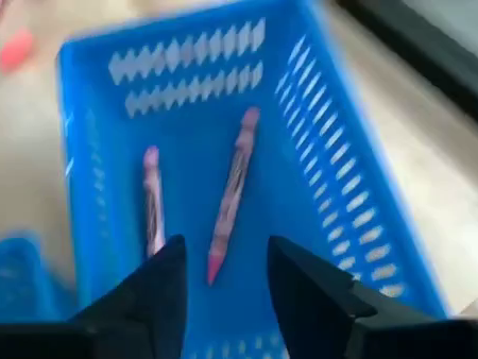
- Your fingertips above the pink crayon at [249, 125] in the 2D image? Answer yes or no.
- No.
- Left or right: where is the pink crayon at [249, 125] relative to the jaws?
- Right, judging by the image.
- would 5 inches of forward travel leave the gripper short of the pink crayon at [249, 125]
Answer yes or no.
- no
